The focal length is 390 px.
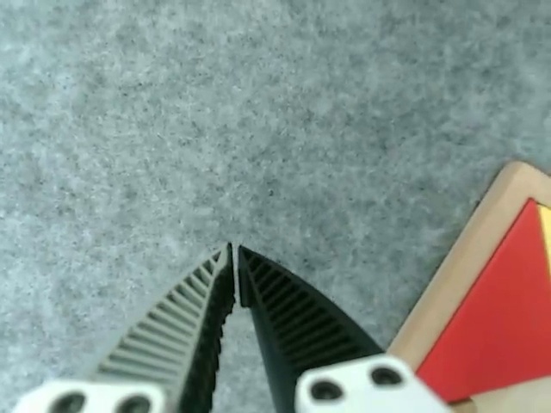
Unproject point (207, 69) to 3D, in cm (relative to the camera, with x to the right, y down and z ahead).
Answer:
(-2.5, -5.2, 14.5)

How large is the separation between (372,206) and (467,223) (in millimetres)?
38

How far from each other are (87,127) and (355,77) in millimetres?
103

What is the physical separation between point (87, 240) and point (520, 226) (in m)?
0.163

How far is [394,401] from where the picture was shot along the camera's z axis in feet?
0.226

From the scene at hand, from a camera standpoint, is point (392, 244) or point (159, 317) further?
point (392, 244)

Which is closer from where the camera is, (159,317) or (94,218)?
(159,317)

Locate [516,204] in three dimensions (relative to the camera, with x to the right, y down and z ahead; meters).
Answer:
(0.090, -0.001, 0.144)

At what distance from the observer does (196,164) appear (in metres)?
0.148

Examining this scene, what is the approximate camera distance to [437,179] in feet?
0.495

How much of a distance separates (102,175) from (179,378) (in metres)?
0.097

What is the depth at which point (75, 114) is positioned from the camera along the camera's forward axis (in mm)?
145

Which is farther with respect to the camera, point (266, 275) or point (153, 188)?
point (153, 188)

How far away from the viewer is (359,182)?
0.493 feet

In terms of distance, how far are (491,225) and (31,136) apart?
0.574ft

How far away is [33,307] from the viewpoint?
0.152 metres

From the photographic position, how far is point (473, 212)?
0.498 ft

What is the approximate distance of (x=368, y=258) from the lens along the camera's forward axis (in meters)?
0.153

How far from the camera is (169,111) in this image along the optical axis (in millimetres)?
146

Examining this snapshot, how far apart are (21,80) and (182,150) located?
0.064m

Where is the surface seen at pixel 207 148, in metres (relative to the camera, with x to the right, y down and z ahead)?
(-0.025, -0.023, 0.147)
